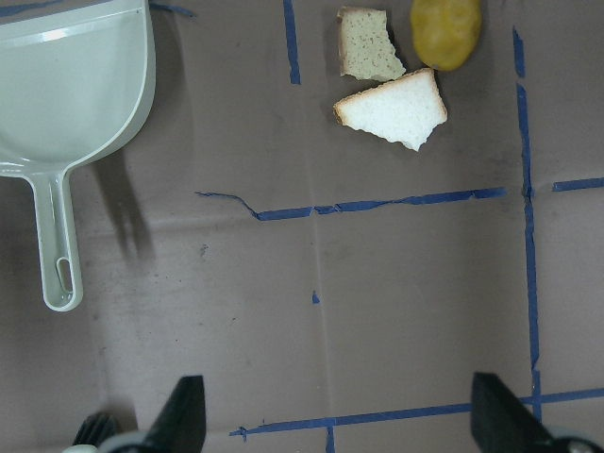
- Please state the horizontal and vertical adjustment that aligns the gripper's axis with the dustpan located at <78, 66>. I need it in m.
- Left: 0.246 m, up: 0.190 m.
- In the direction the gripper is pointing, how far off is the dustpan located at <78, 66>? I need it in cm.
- Roughly 31.4 cm.
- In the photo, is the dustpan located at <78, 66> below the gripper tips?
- No.
